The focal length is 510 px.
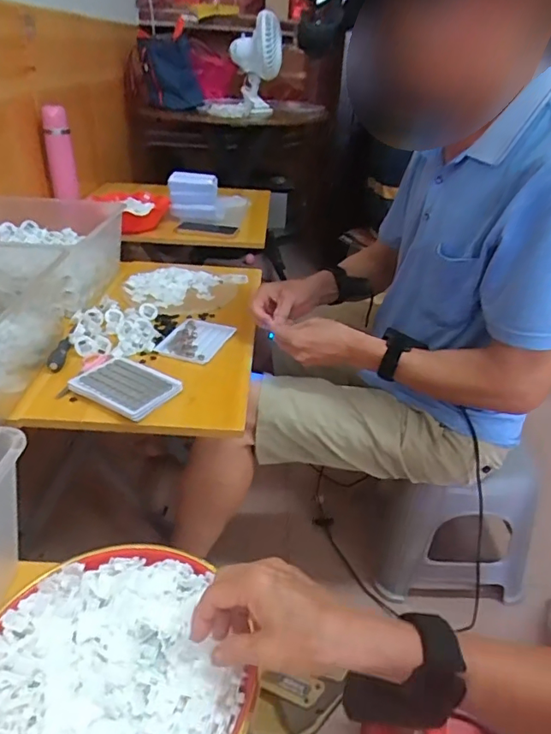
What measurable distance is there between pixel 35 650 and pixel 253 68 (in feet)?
5.085

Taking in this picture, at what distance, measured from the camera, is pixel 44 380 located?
2.414 ft

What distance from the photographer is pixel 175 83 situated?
62.82 inches

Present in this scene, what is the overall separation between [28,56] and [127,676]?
1337 mm

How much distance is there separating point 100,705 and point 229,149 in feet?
6.530

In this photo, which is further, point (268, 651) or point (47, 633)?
point (47, 633)

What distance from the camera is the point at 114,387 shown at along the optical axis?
2.327 feet

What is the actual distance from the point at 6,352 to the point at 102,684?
55.3 cm

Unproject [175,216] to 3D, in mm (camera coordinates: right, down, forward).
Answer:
(-269, -406, 1386)

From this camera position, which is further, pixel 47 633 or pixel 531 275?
pixel 531 275

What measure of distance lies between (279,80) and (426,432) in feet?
5.764

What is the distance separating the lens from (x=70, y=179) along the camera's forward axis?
50.44 inches

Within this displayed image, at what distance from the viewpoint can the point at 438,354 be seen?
0.698 meters

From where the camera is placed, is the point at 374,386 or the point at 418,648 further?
the point at 374,386

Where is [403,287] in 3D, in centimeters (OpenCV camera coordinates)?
(19.1, -11.9, 76.6)

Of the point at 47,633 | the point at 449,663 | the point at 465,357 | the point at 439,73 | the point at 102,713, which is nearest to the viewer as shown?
the point at 449,663

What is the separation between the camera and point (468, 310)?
0.698 m

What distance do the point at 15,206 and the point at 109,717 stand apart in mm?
971

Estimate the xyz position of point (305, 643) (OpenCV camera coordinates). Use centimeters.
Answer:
(1.9, 17.5, 32.4)

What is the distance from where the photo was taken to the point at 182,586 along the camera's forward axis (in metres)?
0.442

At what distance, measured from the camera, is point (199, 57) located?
1.594 meters

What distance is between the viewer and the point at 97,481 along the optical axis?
1001 millimetres

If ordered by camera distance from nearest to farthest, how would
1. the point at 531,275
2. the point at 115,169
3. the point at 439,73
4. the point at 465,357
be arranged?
the point at 531,275 → the point at 465,357 → the point at 439,73 → the point at 115,169
